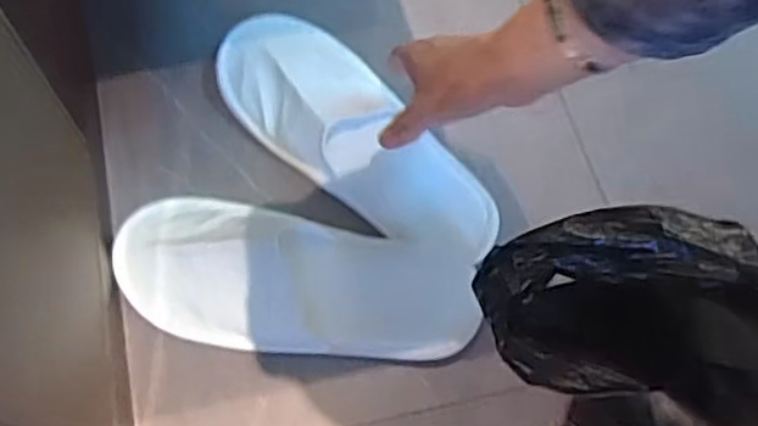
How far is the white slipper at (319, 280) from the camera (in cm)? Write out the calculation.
Edge pixels: (111, 256), (480, 317)
Physical size across the line of sight ≈ 28.4 cm
Apparent size = √((480 − 111)² + (317 − 256)²) = 374 px
Focal length ≈ 790 px
Distance = focal length × physical size ÷ apparent size = 790 × 28.4 ÷ 374 = 60.0 cm
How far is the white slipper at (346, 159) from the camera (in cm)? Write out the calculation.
Edge pixels: (229, 30), (491, 250)
Physical size across the line of sight ≈ 28.7 cm
Apparent size = √((491 − 229)² + (250 − 30)²) = 342 px
Distance = focal length × physical size ÷ apparent size = 790 × 28.7 ÷ 342 = 66.3 cm
